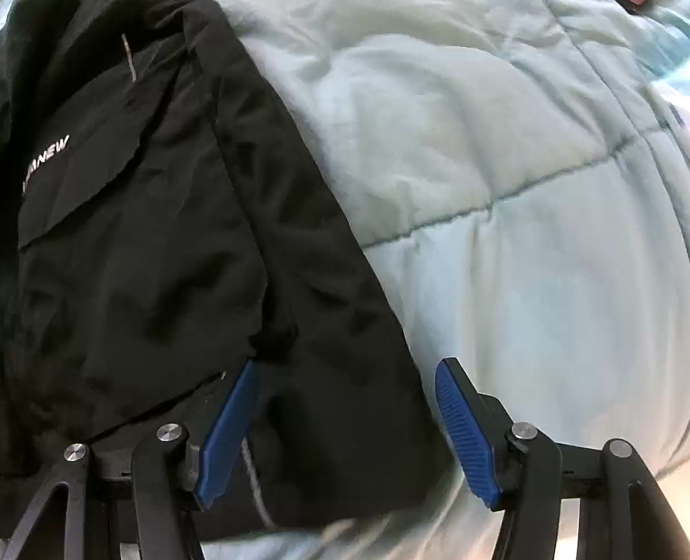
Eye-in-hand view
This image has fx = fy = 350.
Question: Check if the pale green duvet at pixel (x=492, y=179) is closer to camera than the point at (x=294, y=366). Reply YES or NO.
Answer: NO.

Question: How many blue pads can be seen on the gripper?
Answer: There are two blue pads, one on each finger.

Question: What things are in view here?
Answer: A black garment with light lettering, a pale quilted cover, and the two fingers of a gripper are in view.

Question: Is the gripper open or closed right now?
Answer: The gripper is open, with its two fingers held apart.

